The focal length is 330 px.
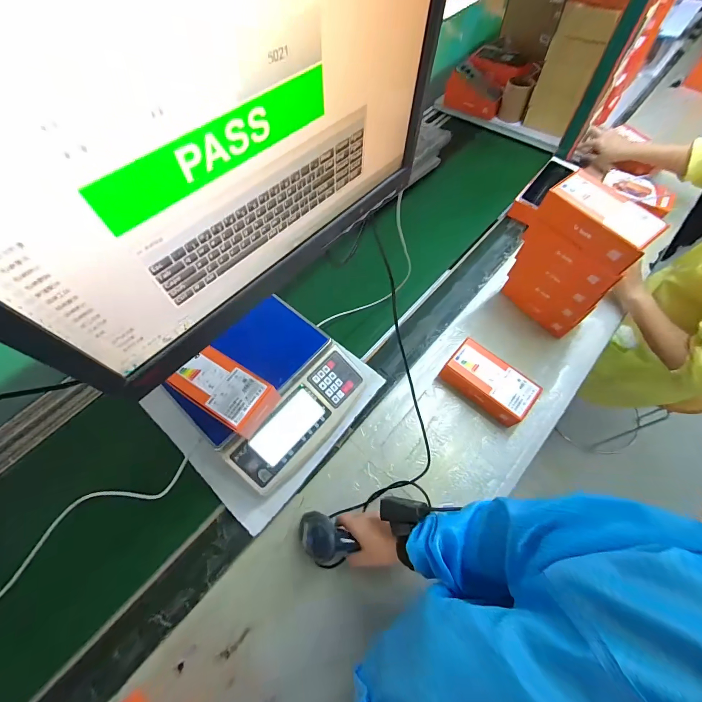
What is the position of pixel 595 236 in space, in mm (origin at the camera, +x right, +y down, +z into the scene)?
(426, -200, 568)

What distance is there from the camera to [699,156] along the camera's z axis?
868mm

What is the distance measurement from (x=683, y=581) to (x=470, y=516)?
25.5 centimetres

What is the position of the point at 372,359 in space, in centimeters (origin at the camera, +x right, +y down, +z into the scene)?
(5.0, 1.9, 76.5)

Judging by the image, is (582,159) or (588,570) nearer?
(588,570)

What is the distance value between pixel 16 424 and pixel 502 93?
1.713 meters

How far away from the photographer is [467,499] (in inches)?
24.65

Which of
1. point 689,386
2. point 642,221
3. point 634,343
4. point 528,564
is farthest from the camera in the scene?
point 634,343

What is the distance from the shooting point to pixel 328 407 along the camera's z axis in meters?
0.640

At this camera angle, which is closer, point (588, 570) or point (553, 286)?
point (588, 570)

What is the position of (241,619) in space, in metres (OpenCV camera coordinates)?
(-0.186, 0.456, 0.555)

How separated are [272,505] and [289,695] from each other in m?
0.272

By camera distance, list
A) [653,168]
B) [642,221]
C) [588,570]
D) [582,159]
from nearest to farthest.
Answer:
[588,570] < [642,221] < [653,168] < [582,159]

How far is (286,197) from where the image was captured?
257 mm

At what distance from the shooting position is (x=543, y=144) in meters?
1.038

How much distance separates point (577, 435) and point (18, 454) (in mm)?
1765

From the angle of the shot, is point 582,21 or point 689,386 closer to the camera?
point 689,386

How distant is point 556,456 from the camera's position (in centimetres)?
140.5

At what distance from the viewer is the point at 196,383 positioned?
1.819 ft

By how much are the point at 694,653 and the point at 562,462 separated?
1.491 m

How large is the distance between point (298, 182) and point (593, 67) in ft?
3.584

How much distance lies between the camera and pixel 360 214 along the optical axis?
1.147ft

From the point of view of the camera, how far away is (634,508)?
261mm
